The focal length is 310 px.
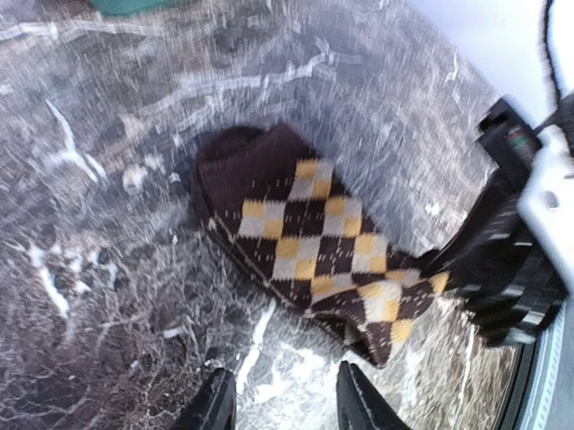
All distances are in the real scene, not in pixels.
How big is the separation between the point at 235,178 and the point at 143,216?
0.173ft

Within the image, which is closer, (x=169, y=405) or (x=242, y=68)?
(x=169, y=405)

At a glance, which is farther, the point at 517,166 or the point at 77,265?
the point at 77,265

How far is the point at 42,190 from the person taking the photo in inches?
5.05

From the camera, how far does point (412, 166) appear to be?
0.246 meters

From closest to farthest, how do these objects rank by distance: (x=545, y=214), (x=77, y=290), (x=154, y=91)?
1. (x=545, y=214)
2. (x=77, y=290)
3. (x=154, y=91)

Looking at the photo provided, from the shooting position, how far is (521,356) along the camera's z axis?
0.730 ft

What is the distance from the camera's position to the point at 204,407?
2.50 inches

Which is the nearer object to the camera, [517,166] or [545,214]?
[545,214]

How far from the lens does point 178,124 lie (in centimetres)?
17.4

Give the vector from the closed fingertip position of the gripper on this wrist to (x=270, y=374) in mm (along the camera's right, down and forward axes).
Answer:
(-7, 28, 50)

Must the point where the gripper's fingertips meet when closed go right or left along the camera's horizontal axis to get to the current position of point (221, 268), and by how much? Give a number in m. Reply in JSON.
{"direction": "left", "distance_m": 0.032}

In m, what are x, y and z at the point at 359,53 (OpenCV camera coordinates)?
(0.085, -0.174, 0.290)

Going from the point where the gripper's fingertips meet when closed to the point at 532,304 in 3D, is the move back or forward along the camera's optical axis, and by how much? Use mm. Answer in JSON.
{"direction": "back", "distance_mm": 35}

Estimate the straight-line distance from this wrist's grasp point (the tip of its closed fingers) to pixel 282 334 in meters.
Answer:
0.062

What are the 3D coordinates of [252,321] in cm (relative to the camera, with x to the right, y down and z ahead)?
(-1.4, 5.3, 14.8)

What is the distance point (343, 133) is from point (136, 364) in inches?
7.99

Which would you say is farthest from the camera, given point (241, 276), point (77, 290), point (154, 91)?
point (154, 91)

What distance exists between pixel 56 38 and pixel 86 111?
0.283 feet

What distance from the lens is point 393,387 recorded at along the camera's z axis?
16.2 centimetres

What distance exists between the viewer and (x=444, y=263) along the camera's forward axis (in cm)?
15.1

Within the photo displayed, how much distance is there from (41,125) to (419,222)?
0.881 ft

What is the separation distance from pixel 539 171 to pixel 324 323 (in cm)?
12.4

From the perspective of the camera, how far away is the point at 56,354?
105mm

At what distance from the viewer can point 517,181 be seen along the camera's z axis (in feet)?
0.331

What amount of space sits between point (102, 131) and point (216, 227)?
0.292 feet

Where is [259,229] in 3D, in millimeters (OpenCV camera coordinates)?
(-10, 7, 161)
